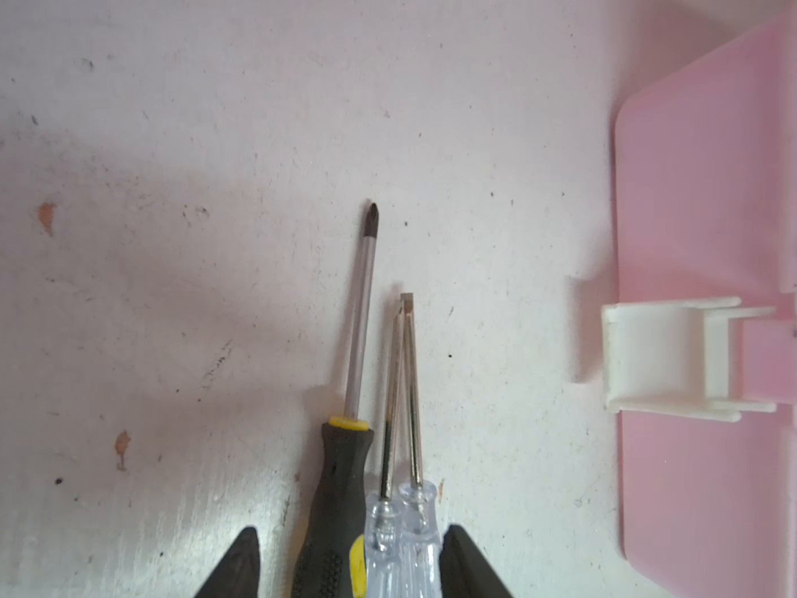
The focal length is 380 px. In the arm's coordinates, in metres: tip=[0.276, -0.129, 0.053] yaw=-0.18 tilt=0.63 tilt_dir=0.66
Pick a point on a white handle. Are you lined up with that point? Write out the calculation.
White handle: at (648, 354)
Going straight down, the gripper lands at: (287, 488)
Offset right in the image ≈ 0.163 m
Offset up in the image ≈ 0.041 m
Image right, in the arm's axes = (cos(yaw), sin(yaw)) = (cos(-0.18), sin(-0.18)) = (0.984, -0.179)
Image up, in the arm's axes = (-sin(yaw), cos(yaw)) = (0.179, 0.984)
Move = offset right × image right + offset up × image up = 0.163 × (0.984, -0.179) + 0.041 × (0.179, 0.984) = (0.168, 0.011) m
Target = tip + move = (0.276, -0.129) + (0.168, 0.011) = (0.444, -0.118) m
Distance to move = √(0.168² + 0.011²) = 0.168 m
Lined up (within 0.02 m)? 0.168 ≥ 0.02, so no
